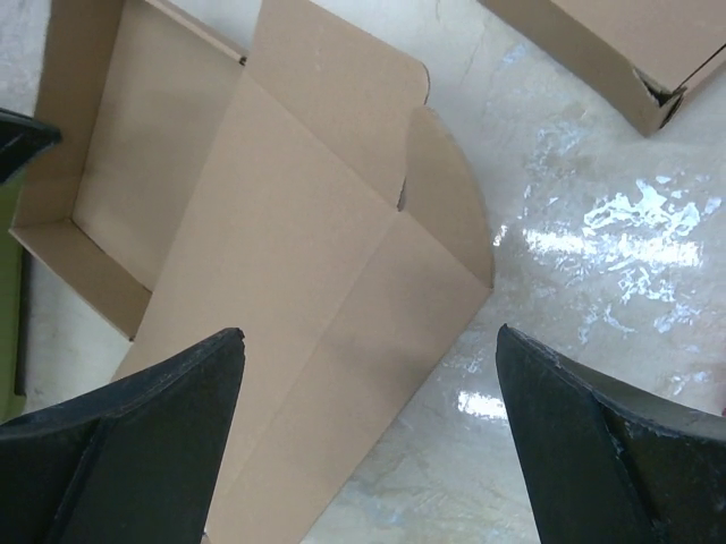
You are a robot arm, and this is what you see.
On which side of the gripper's jaws does the cardboard @ (647, 53) appear in the photo, left or right?
Answer: right
Horizontally in the photo, is the path from the box @ (137, 79) to the cardboard @ (647, 53) to the right or to the left?
Answer: right
To get to the box @ (137, 79), which way along the depth axis does the cardboard @ (647, 53) move, closer to the camera or farther from it?
Answer: farther
